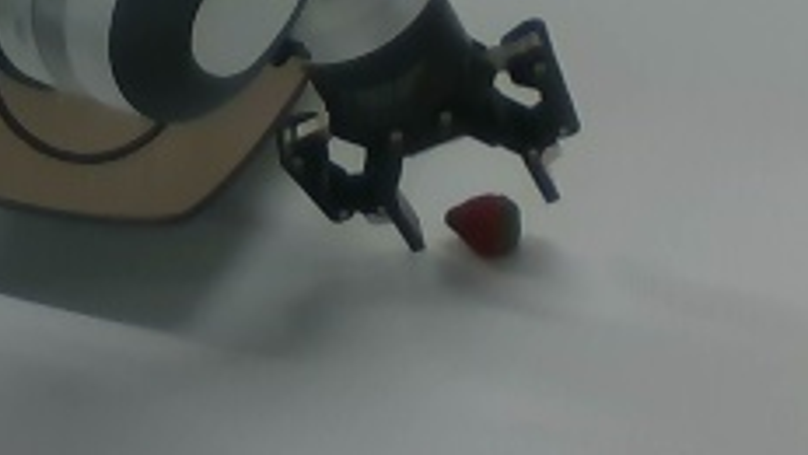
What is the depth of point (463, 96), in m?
1.002
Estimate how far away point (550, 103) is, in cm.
100.8
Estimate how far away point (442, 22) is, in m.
0.961
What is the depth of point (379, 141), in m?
1.016
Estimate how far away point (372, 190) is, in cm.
104.2
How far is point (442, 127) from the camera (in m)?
1.004
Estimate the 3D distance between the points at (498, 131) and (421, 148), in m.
0.038
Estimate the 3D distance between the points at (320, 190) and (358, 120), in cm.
7.1
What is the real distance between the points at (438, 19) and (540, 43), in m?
0.065
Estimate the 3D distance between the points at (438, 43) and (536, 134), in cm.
10.1
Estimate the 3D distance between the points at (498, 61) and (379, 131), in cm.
6.6
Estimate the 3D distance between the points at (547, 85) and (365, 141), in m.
0.090
